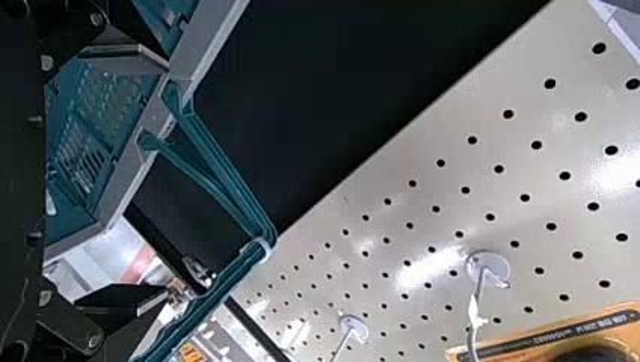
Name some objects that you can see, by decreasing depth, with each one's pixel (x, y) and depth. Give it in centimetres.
- white metal display hook: [350, 326]; 37.0 cm
- white metal display hook: [485, 269]; 27.0 cm
- white pegboard panel: [532, 159]; 22.9 cm

